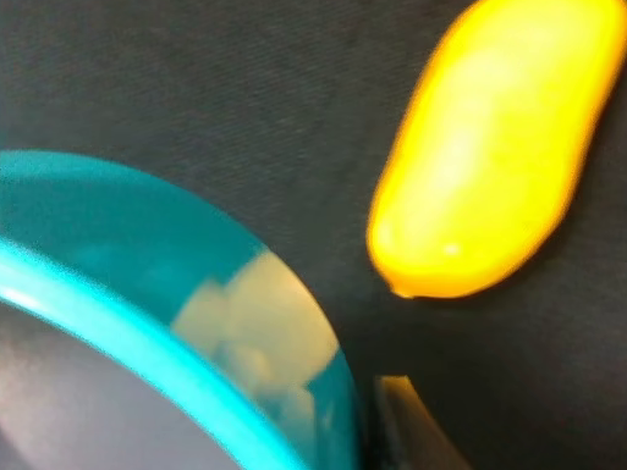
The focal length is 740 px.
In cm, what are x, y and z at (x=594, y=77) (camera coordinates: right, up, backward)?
(9.2, 5.2, -24.5)

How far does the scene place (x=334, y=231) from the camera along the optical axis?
11.56 inches

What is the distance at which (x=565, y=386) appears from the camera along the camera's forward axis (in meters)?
0.298

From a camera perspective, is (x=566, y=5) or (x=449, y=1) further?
(x=449, y=1)

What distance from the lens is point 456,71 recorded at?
25.0 cm

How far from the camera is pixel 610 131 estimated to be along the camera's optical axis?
28.7cm

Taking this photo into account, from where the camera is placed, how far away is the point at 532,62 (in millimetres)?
241

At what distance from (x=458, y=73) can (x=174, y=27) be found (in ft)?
0.366

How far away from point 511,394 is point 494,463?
0.029 meters

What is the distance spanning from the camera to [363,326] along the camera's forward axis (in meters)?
0.297

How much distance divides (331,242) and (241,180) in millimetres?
43

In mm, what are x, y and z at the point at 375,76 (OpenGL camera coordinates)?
(24, 61, -287)

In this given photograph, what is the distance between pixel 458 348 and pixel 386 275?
0.056 metres

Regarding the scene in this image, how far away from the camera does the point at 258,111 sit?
0.290 m

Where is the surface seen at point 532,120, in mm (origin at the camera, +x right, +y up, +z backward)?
(71, 37, -240)

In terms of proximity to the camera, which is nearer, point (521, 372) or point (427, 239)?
point (427, 239)

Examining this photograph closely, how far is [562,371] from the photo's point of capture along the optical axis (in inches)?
11.69

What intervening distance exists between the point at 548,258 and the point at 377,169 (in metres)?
0.076

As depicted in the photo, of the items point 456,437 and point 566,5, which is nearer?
point 566,5

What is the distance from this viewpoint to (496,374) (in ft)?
0.978

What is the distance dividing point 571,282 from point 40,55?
22.4 centimetres
